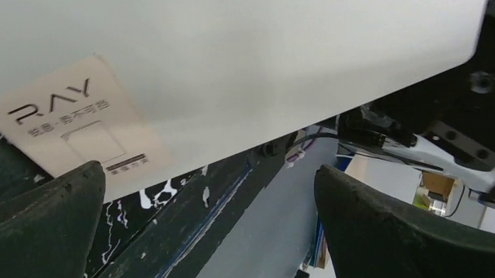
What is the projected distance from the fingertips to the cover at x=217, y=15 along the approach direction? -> I'd say 4.6 cm.
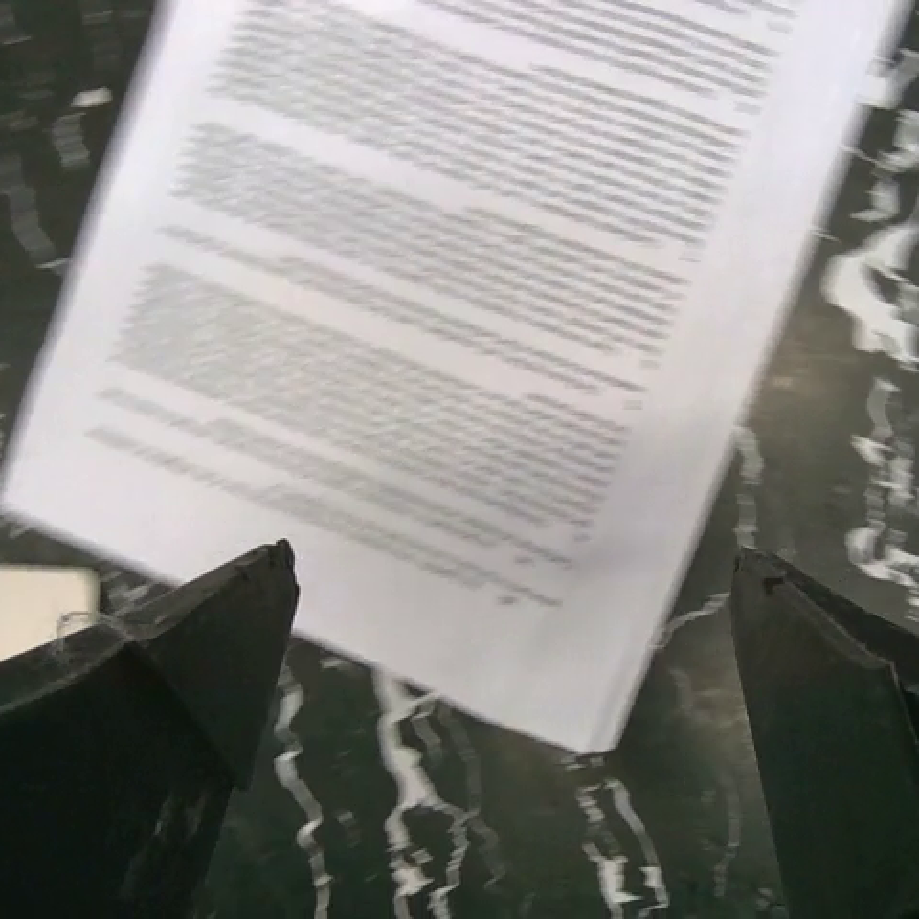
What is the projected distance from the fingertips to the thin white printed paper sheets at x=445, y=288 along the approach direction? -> I'd say 12.7 cm.
